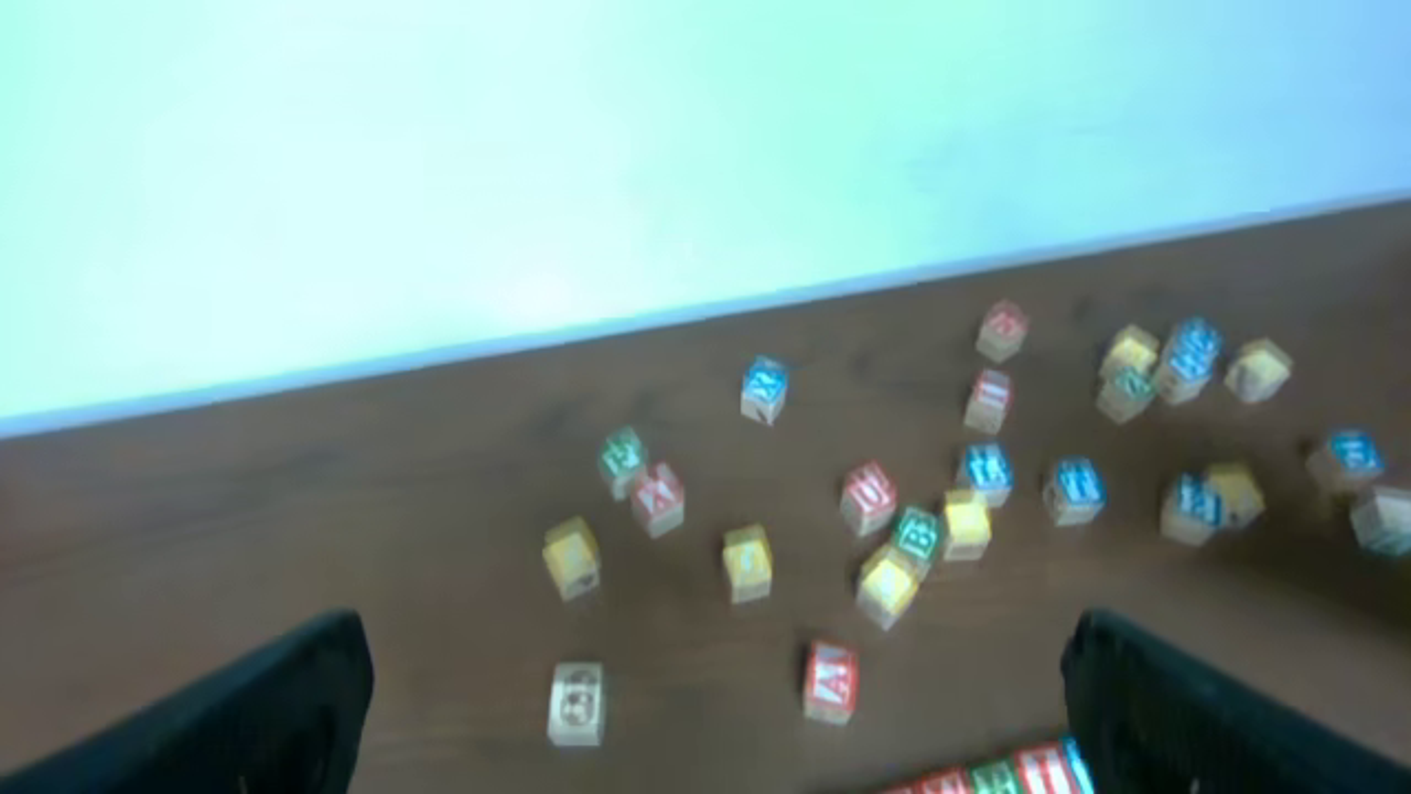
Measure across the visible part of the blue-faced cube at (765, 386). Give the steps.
Actual size ~ 5.6 cm
Edges: (754, 420), (774, 360)
Size in pixels = sqrt((774 - 754)**2 + (420 - 360)**2) = 63 px
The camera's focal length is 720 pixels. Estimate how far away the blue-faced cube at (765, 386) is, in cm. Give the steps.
Distance from the camera = focal length * actual size / size in pixels = 720 * 5.6 / 63 = 64.0 cm
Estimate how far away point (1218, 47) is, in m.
0.622
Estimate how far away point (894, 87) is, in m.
0.578
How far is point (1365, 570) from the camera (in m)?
0.532
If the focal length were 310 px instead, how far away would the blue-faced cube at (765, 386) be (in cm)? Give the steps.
Distance from the camera = focal length * actual size / size in pixels = 310 * 5.6 / 63 = 27.6 cm
